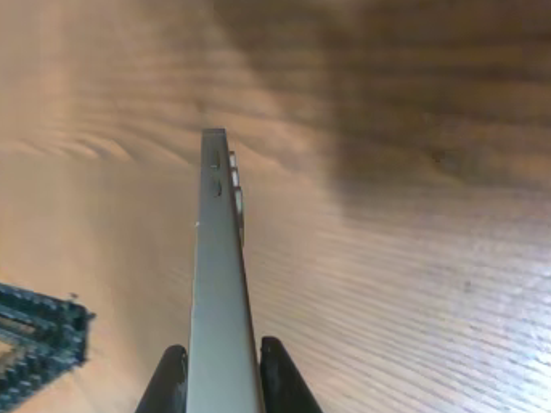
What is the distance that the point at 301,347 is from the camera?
0.260 metres

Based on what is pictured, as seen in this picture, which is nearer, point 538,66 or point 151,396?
point 151,396

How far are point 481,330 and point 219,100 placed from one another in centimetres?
17.1

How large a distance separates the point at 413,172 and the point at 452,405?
87 mm

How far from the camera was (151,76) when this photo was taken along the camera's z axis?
13.22 inches

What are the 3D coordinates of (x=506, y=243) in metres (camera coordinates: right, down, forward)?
(0.074, 0.012, 0.178)

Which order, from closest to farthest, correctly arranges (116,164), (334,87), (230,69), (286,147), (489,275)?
(489,275), (334,87), (286,147), (230,69), (116,164)

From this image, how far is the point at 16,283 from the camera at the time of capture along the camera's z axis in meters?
0.678

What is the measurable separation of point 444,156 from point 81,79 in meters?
0.338

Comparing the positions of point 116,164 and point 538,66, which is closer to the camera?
point 538,66

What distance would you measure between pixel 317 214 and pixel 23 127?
0.462 metres

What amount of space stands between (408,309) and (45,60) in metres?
0.433

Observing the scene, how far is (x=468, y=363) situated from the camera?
0.195 meters

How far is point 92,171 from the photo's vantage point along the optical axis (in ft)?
1.412

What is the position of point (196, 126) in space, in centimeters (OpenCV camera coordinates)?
(-4.7, -4.7, 30.4)

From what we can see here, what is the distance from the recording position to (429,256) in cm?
20.0

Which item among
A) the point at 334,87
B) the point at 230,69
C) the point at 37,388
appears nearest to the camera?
the point at 37,388

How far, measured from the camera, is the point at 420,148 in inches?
7.75

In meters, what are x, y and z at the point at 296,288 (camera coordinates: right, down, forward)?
(0.009, 0.040, 0.257)

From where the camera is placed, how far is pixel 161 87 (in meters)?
0.329

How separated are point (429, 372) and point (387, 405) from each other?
2.8 cm

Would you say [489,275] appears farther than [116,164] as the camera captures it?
No

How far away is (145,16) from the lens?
1.096 ft
